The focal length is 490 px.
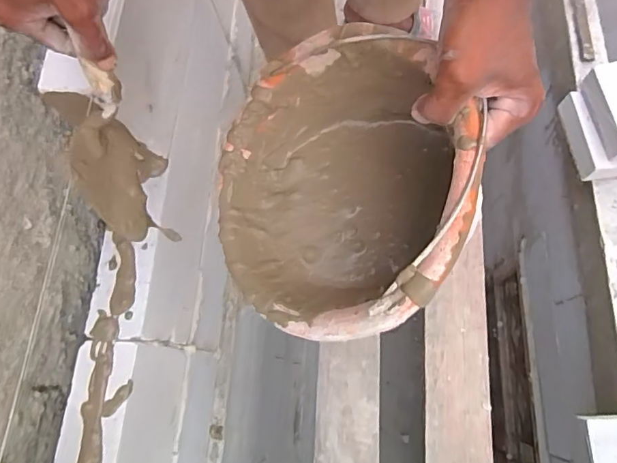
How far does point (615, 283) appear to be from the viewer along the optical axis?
1.029 metres

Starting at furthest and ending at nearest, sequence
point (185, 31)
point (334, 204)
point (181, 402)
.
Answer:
point (181, 402) → point (185, 31) → point (334, 204)

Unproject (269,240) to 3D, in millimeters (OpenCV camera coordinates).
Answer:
(-34, 6, 479)

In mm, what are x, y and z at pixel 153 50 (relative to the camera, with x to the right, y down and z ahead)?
(-207, -248, 668)

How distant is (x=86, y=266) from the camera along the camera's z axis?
2.607ft

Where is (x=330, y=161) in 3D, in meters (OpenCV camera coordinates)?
(0.025, -0.073, 0.496)

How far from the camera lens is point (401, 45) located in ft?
1.193

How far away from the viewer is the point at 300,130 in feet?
1.615

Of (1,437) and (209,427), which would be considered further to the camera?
(209,427)

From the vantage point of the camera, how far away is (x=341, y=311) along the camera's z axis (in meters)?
0.382

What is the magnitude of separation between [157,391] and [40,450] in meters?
0.153

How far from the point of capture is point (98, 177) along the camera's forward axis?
51.3 cm

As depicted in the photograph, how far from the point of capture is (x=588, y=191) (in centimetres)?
110.4

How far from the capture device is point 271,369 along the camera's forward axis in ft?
5.247

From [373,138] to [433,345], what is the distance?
53.9 cm

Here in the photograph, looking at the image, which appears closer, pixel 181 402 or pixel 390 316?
pixel 390 316

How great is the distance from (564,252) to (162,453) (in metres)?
1.127

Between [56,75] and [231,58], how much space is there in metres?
0.523

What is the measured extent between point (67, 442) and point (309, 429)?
175.9cm

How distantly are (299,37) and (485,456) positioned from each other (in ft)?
2.466

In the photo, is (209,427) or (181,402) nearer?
(181,402)

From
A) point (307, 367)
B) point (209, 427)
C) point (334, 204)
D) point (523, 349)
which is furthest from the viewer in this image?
point (307, 367)

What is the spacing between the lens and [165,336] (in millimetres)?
773
